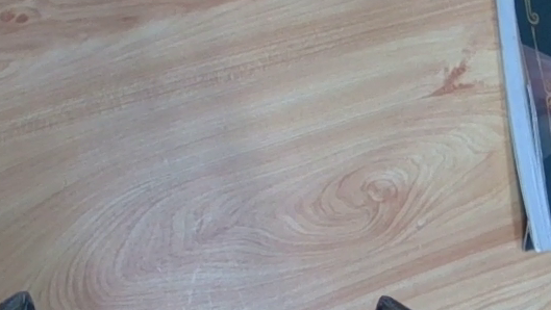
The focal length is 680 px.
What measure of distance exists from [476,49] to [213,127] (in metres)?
0.137

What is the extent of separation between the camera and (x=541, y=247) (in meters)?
0.326

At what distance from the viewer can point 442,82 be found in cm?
32.2

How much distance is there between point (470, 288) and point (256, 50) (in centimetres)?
14.9

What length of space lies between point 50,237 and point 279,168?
9.7 centimetres

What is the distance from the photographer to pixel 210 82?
0.892 feet

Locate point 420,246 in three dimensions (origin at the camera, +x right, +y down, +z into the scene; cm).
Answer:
(6.4, 4.2, 31.0)

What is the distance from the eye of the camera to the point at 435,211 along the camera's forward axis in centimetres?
31.6

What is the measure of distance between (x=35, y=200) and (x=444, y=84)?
0.620 feet

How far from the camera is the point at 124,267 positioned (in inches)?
9.88

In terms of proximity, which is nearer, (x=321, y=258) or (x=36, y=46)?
(x=36, y=46)

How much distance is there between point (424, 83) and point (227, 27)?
0.097m

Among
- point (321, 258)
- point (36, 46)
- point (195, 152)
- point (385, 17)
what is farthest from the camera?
point (385, 17)

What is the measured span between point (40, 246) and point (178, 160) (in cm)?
6.2

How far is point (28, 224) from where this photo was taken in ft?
0.777

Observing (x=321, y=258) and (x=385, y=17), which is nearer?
(x=321, y=258)

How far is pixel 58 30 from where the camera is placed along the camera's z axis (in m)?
0.247

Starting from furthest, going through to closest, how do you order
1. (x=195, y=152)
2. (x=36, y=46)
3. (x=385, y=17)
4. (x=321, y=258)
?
(x=385, y=17)
(x=321, y=258)
(x=195, y=152)
(x=36, y=46)

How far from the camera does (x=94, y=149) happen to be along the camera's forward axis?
25.0 centimetres

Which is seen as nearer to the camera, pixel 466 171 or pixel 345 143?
pixel 345 143

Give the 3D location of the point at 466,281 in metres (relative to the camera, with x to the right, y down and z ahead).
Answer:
(0.088, 0.059, 0.320)

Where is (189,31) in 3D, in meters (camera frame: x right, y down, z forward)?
(-0.035, -0.048, 0.269)

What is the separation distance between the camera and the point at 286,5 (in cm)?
28.9
